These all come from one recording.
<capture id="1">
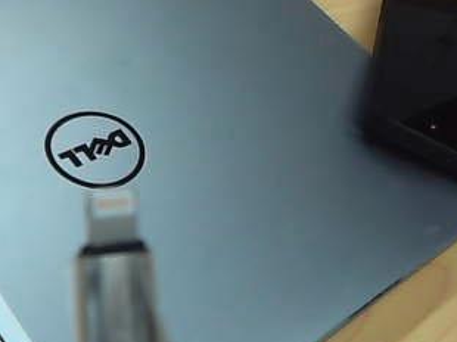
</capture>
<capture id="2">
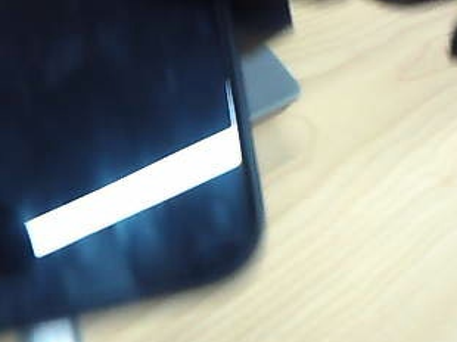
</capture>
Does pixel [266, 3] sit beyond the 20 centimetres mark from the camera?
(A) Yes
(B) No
(B) No
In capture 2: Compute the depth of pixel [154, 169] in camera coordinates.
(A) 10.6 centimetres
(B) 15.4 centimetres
(A) 10.6 centimetres
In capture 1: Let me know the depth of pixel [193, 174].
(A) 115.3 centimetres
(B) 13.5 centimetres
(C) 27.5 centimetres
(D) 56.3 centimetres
(C) 27.5 centimetres
